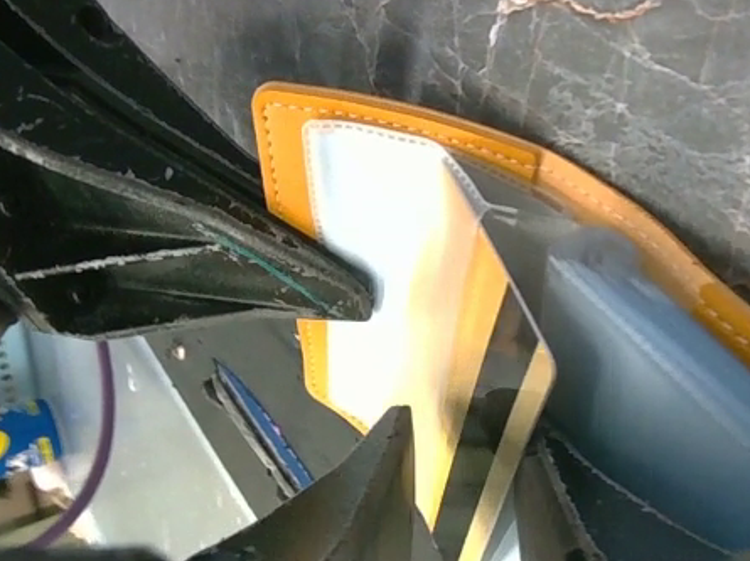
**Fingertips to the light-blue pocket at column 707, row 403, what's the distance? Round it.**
About 7 cm

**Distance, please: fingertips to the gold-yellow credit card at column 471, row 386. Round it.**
About 2 cm

